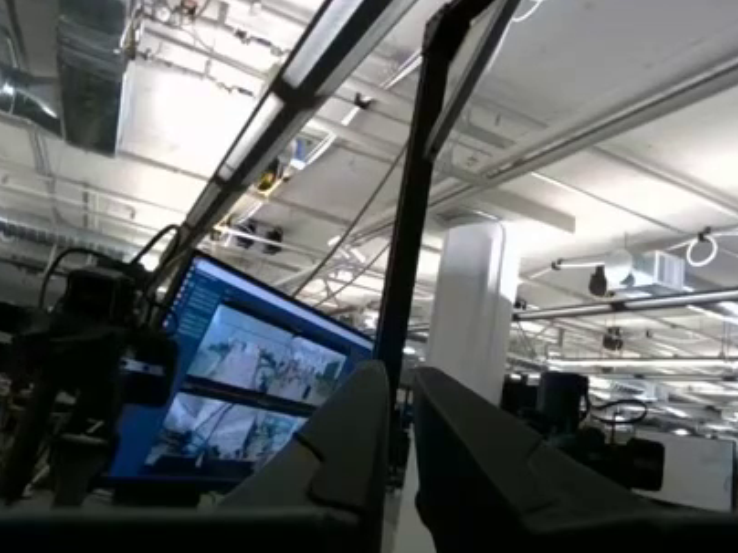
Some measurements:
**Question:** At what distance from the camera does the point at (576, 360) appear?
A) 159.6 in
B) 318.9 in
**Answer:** A

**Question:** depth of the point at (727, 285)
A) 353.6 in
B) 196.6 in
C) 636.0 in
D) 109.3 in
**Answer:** D

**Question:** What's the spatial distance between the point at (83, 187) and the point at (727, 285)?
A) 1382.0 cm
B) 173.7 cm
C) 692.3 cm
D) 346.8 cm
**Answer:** D

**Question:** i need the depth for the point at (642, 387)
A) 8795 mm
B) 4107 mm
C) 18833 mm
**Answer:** B

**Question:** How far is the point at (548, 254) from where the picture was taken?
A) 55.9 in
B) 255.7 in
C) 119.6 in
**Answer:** C

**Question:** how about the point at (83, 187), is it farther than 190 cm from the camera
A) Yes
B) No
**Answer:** A

